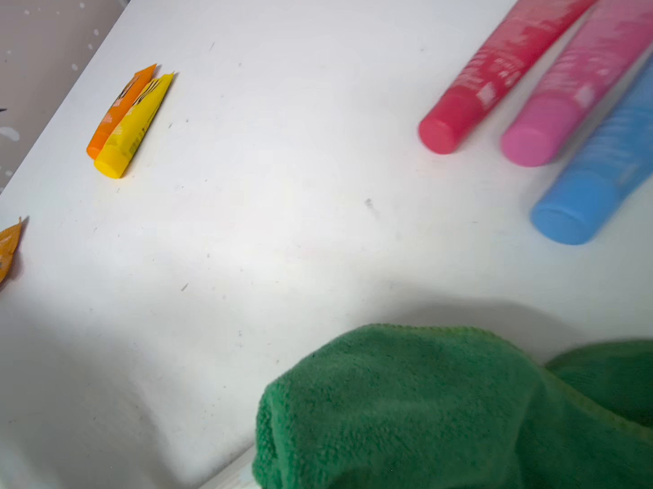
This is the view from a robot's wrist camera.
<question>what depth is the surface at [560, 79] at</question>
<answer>19.3 cm.</answer>
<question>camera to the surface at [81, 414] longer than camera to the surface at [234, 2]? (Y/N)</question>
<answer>N.</answer>
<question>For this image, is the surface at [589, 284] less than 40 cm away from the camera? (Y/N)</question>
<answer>Y.</answer>
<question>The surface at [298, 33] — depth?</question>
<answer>30.9 cm.</answer>
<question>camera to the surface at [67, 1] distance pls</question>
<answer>47.1 cm.</answer>
